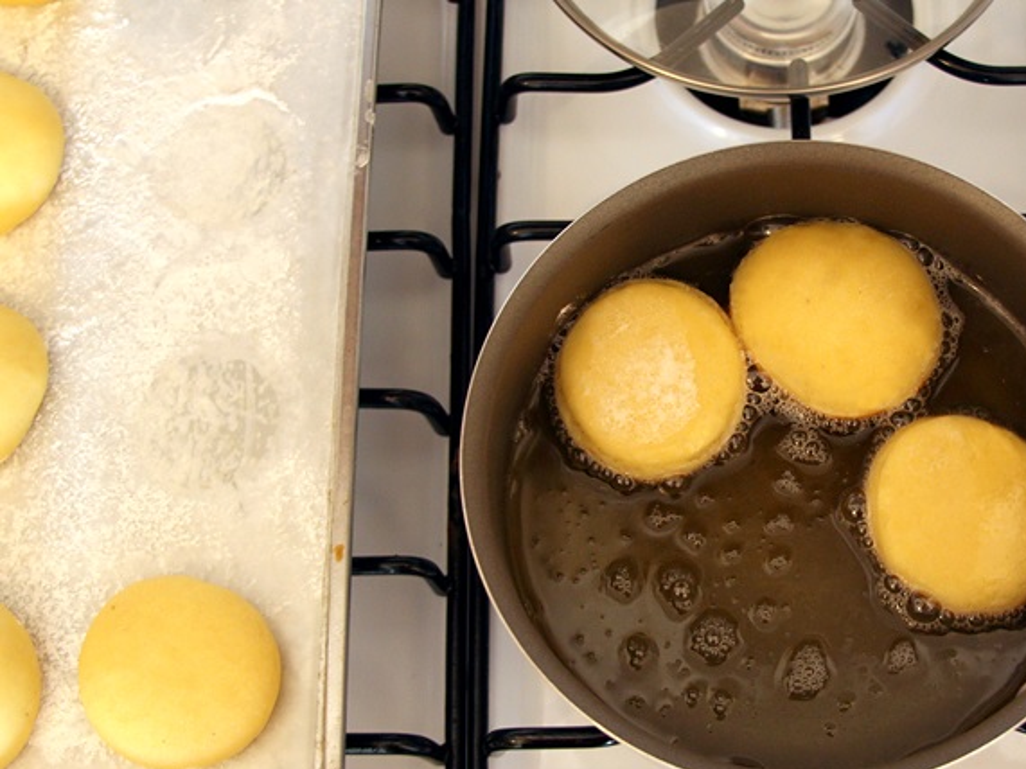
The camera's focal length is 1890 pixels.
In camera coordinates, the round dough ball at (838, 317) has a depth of 662 mm.
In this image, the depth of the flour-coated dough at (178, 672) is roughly 653 mm.
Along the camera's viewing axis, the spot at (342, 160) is 711 mm out.
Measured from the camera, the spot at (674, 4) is 711 mm away.
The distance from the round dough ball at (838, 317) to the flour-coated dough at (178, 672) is 260 mm.
